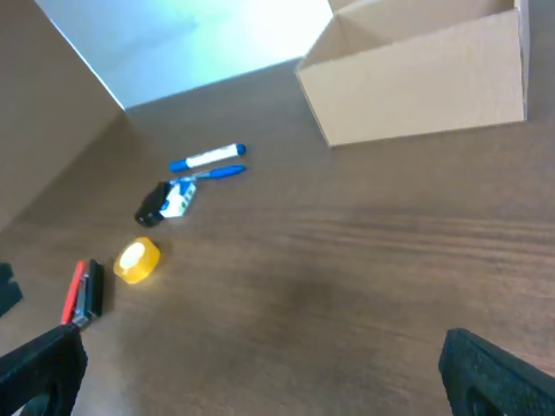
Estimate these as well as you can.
Guess how far pixel column 334, row 320 is from the lens.
Roughly 285 millimetres from the viewpoint.
Tell me how much more distant pixel column 67, row 153 is than pixel column 185, row 343.
Around 593 millimetres deeper.
Does pixel column 542, row 385 lie farther from the camera than pixel column 354, row 259? Write 1 for yes and 0 for no.
0
Is distance camera to pixel column 515, row 67 smaller than 500 millimetres? Write 1 for yes and 0 for no.
1
